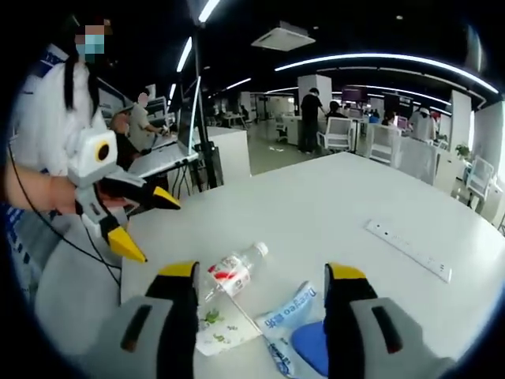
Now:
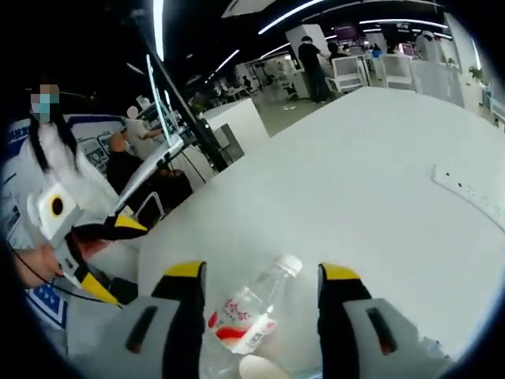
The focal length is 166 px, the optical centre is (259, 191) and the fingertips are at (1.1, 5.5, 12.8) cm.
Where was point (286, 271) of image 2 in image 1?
[259, 250]
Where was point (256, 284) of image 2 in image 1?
[241, 253]
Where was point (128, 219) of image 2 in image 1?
[164, 192]
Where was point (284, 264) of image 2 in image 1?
[259, 245]
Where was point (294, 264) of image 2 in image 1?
[264, 248]
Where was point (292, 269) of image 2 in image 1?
[262, 251]
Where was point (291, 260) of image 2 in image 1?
[263, 245]
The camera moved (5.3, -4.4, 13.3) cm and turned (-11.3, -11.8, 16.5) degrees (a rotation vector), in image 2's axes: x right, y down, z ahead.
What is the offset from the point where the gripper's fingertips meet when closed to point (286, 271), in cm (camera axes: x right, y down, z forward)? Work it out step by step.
In image 1: (259, 250)
Lens distortion: small
Without the rotation = (259, 250) rotated by (11.3, 11.8, -16.5) degrees = (305, 209)
Parallax in y = 209 - 271 = -62 px
Pixels from centre = 209 - 191 = 18 px
Depth = (focal length × move down - pixels from centre × move ahead) / parallax = (166 × (-4.4) - 18 × 13.3) / (-62) = (-730.4 - 239.4) / (-62) = -969.8 / (-62) = 15.6 cm
Right of the camera ≈ 2.8 cm
Down from the camera ≈ 8.2 cm
From the fingertips = (right, down, depth) - fingertips = (2.8, 8.2, 15.6) - (1.1, 5.5, 12.8) = (1.7, 2.7, 2.8) cm
Would closing now pinch that exact spot? no
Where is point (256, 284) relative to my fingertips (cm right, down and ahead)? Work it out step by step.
In image 1: (241, 253)
Lens distortion: too large to triangulate
Depth ≈ 14.6 cm
Right of the camera ≈ -0.4 cm
Down from the camera ≈ 9.2 cm
From the fingertips = (right, down, depth) - fingertips = (-0.4, 9.2, 14.6) - (1.1, 5.5, 12.8) = (-1.5, 3.7, 1.8) cm
Would closing now pinch that exact spot? no
